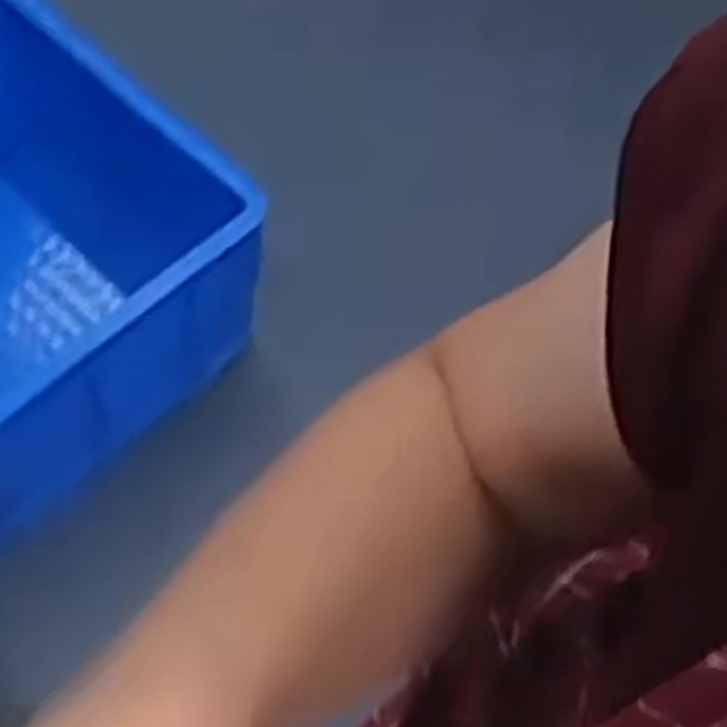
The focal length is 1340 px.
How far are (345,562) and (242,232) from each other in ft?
2.53

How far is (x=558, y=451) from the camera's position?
365 mm

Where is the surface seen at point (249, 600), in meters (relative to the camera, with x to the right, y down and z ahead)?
(-0.026, 0.054, 0.301)

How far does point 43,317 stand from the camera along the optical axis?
4.056 feet

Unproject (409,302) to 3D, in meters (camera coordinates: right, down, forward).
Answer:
(0.062, -0.084, 1.923)

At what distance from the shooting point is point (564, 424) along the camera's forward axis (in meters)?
0.36

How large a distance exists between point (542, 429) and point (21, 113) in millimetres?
1026

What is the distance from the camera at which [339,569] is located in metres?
0.33

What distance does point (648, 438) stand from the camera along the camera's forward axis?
317mm

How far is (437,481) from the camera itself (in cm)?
37.6

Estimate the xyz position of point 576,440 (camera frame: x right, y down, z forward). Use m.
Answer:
(0.056, 0.021, 0.359)

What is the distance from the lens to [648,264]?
12.41 inches

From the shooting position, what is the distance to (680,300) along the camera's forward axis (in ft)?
0.99

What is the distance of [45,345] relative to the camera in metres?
1.24

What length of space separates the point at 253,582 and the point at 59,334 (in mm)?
971

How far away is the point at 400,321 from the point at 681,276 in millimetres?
1619

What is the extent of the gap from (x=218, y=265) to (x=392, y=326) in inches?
33.13
